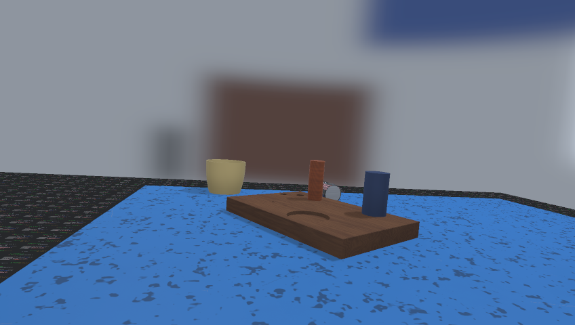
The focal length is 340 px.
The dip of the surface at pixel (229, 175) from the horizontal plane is 85 degrees.
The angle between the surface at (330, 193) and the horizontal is 90 degrees.
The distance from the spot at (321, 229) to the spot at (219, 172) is 11 inches.
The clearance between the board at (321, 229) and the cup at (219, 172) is 4 inches.
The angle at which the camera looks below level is 5 degrees.
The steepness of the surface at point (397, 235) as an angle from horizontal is 90 degrees.
